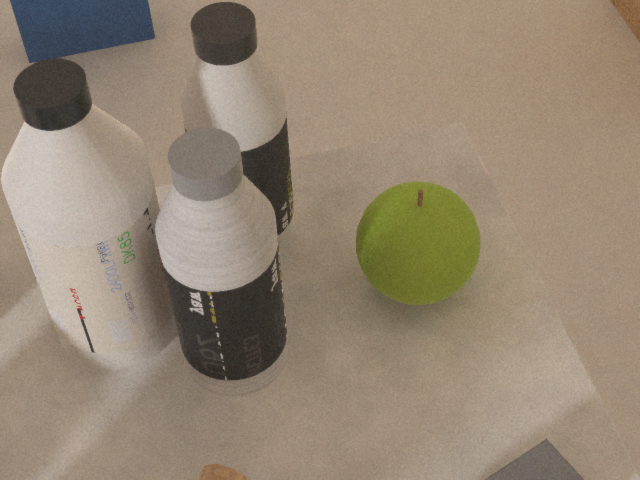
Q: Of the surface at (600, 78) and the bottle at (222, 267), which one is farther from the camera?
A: The farther one is the surface at (600, 78).
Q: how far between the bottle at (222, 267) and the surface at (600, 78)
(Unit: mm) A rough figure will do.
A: About 1500 mm apart.
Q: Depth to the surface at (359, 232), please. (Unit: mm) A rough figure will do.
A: Its depth is about 560 mm.
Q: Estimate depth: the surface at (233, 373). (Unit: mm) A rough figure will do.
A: The depth is 532 mm.
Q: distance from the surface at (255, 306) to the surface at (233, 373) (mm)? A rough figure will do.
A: Roughly 50 mm.
